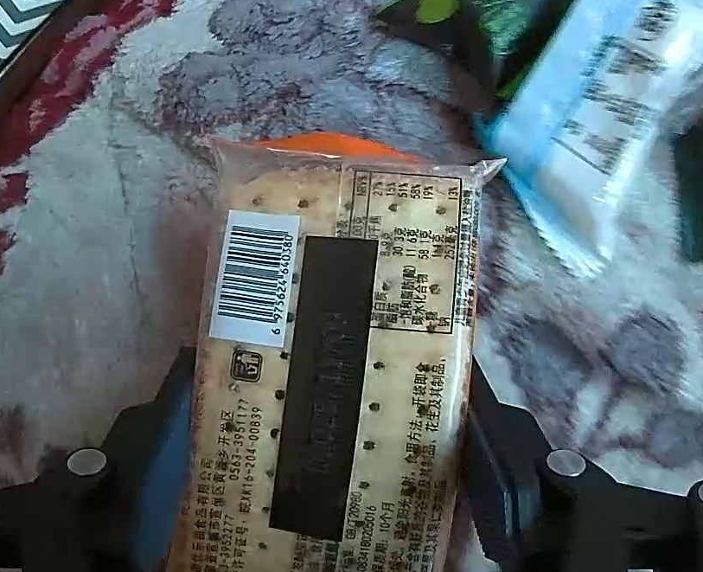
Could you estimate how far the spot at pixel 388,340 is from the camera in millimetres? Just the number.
98
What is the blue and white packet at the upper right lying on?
the patterned plush blanket
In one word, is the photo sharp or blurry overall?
Blurry
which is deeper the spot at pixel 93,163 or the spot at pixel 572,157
spot at pixel 93,163
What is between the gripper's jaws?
a clear-wrapped pack of crackers
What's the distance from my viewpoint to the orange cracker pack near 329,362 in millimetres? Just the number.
98
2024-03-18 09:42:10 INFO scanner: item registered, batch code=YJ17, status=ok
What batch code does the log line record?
The log line records batch code YJ17.
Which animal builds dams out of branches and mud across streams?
the beaver
